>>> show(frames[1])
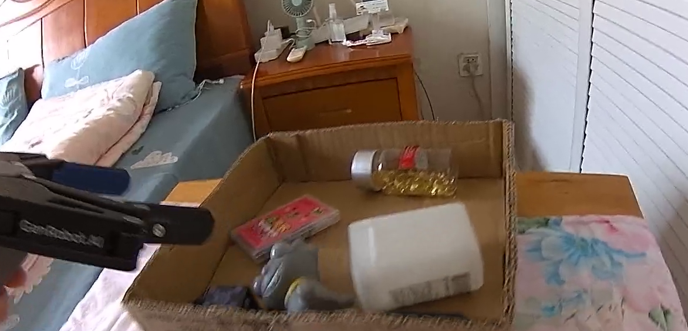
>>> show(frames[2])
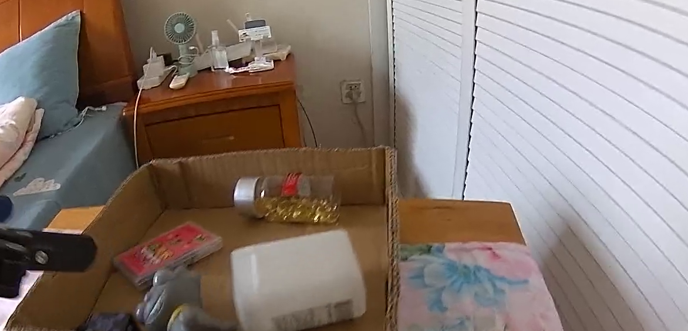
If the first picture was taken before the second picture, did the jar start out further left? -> no
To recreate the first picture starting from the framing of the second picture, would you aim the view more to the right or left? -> left
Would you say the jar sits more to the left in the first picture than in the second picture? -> no
